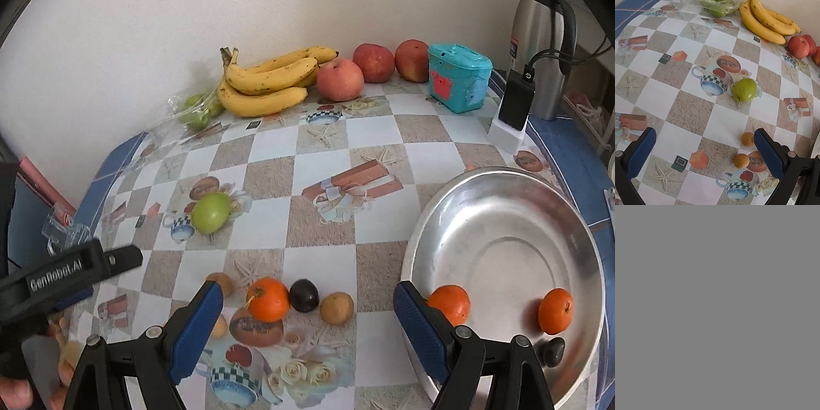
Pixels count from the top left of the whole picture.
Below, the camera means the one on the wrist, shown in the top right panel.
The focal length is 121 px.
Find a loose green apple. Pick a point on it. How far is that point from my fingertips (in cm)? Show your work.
Where the fingertips would meet: pixel (703, 124), depth ≈ 13.1 cm
Loose green apple: pixel (745, 89), depth ≈ 18.9 cm
Ahead = object depth − fingertip depth = 18.9 − 13.1 = 5.8 cm
Right of the fingertips ≈ 6.7 cm
Down from the fingertips ≈ -4.0 cm
Total distance = √(ahead² + right² + down²) = √(5.8² + 6.7² + (-4.0)²) = 9.7 cm
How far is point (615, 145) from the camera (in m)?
0.160
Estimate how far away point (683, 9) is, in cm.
31.7
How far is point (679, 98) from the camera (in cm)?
20.7
